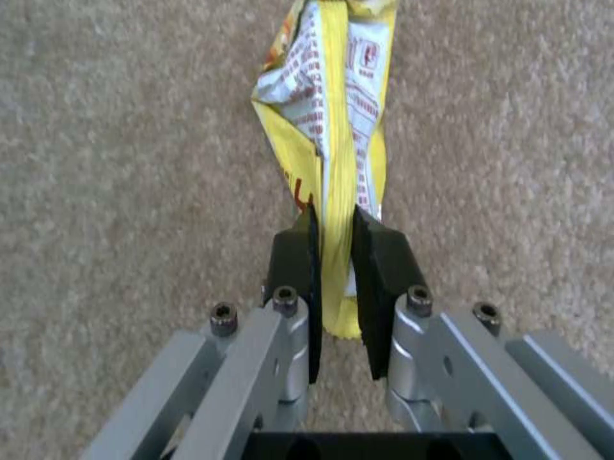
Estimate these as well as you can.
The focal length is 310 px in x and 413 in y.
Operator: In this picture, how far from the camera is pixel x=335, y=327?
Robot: 0.128 m
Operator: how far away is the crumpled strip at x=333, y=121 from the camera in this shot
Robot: 0.118 m
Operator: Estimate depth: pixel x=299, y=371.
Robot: 0.081 m
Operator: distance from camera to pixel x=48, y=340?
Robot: 0.127 m
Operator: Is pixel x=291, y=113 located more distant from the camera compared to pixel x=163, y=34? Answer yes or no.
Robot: no
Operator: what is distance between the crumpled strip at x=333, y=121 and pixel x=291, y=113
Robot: 0.020 m
